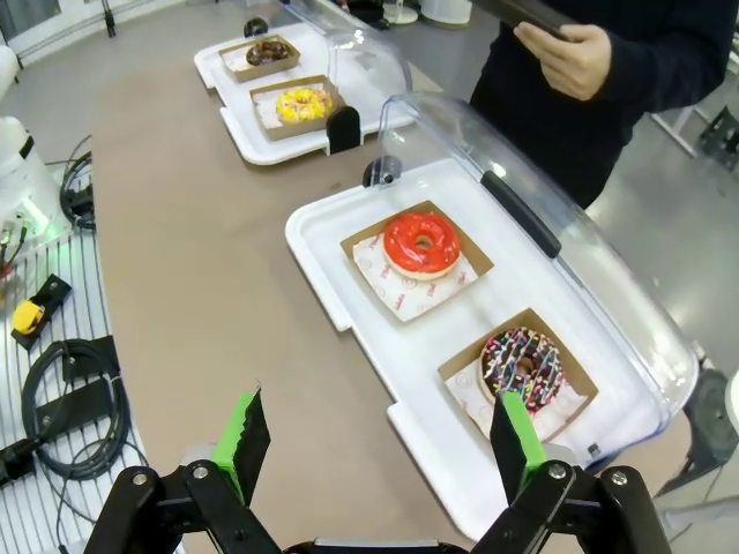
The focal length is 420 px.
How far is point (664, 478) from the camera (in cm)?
38.6
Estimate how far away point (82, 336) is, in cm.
59.4
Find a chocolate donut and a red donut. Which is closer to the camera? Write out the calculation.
Chocolate donut: pixel (520, 358), depth ≈ 42.3 cm
Red donut: pixel (422, 242), depth ≈ 51.7 cm
Depths: 42.3 < 51.7
Closer: chocolate donut
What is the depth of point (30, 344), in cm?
56.3
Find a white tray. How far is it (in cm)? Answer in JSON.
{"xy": [407, 352], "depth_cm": 45.5}
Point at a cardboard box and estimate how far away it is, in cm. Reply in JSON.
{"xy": [252, 72], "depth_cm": 71.6}
